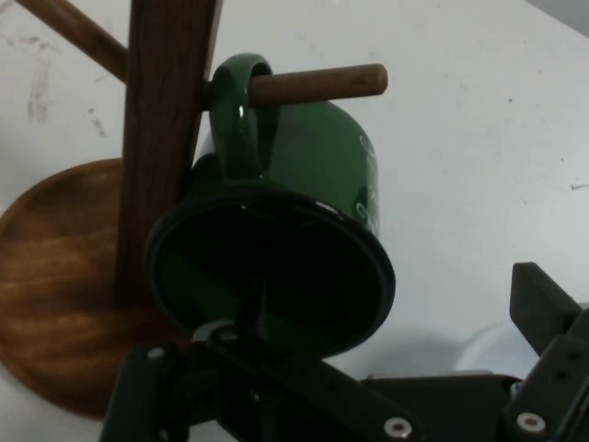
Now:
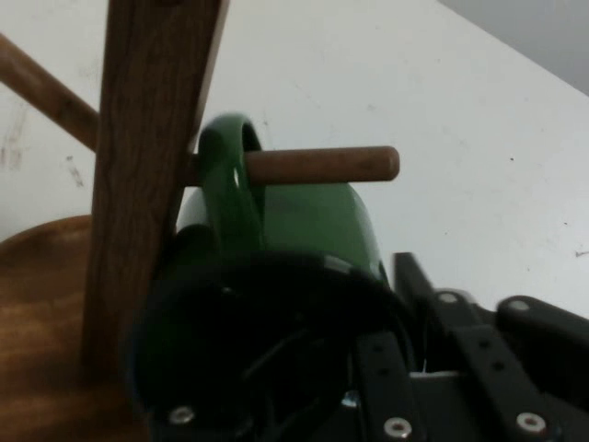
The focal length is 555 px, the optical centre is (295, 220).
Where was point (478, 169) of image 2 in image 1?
[477, 112]
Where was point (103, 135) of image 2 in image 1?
[132, 65]
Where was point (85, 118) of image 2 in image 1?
[116, 53]
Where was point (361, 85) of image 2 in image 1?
[362, 34]
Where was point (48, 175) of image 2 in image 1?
[72, 125]
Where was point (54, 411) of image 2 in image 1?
[96, 326]
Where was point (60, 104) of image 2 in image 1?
[92, 38]
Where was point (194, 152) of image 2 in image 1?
[209, 80]
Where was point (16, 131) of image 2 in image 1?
[39, 86]
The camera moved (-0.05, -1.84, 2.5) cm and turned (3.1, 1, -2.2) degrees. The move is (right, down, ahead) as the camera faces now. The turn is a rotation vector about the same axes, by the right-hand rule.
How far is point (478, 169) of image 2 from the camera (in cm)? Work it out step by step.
Same point in image 1: (477, 112)
Lens distortion: small
Without the rotation = (477, 112) rotated by (-3.1, -1, 2.2) degrees = (468, 150)
Shift in y = 150 - 169 = -19 px
Pixels from centre = 150 - 220 = -70 px
Depth = (focal length * move down - pixels from centre * move ahead) / shift = (555 * (-1.84) - (-70) * 2.5) / (-19) = (-1021.2 - (-175)) / (-19) = -846.2 / (-19) = 44.5 cm
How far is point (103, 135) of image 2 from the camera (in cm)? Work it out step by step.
Same point in image 1: (132, 65)
Lens distortion: small
Without the rotation = (132, 65) rotated by (-3.1, -1, 2.2) degrees = (129, 90)
Shift in y = 90 - 135 = -45 px
Pixels from centre = 90 - 220 = -130 px
Depth = (focal length * move down - pixels from centre * move ahead) / shift = (555 * (-1.84) - (-130) * 2.5) / (-45) = (-1021.2 - (-325)) / (-45) = -696.2 / (-45) = 15.5 cm
